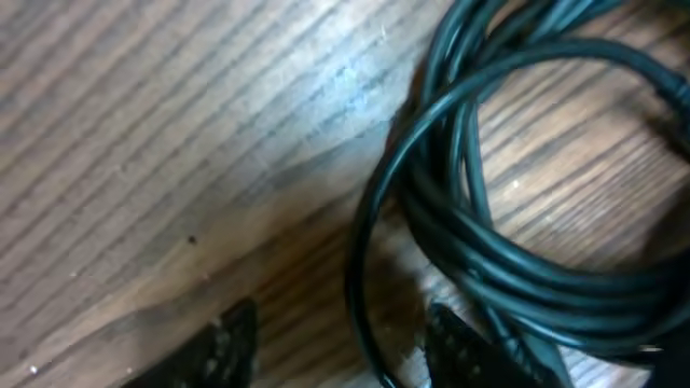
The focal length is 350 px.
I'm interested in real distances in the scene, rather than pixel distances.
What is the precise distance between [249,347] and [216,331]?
20 millimetres

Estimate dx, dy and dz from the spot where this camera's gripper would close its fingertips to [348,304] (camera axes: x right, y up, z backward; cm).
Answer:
(0.2, 0.4, 0.0)

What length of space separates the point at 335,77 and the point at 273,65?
18 mm

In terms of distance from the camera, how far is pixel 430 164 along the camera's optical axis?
0.09 meters

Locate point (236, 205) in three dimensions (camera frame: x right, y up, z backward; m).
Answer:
(-0.031, -0.003, -0.097)

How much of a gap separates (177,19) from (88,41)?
0.082 feet

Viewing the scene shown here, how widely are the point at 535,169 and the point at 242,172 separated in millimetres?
82

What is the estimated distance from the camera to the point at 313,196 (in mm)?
98

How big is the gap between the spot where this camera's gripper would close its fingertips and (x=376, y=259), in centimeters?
1.9

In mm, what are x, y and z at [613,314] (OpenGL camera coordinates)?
(69, -31, -90)

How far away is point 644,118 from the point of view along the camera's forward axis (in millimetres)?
98

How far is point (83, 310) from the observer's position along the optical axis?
0.322 ft

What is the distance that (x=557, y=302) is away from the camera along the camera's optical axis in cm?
8.8

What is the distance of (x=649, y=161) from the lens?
99mm

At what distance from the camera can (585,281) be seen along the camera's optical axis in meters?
0.09

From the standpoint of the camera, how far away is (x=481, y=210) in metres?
0.09

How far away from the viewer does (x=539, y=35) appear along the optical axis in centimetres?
9.1

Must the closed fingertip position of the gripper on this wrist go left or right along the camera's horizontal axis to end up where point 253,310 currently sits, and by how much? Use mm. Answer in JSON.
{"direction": "left", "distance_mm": 23}

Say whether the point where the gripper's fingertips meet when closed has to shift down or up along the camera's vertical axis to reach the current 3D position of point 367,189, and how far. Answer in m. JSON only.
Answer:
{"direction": "up", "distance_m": 0.035}

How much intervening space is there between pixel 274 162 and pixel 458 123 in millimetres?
50

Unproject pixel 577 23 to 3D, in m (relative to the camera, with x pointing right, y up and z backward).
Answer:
(0.062, 0.046, -0.094)

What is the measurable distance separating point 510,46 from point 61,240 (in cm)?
13.3
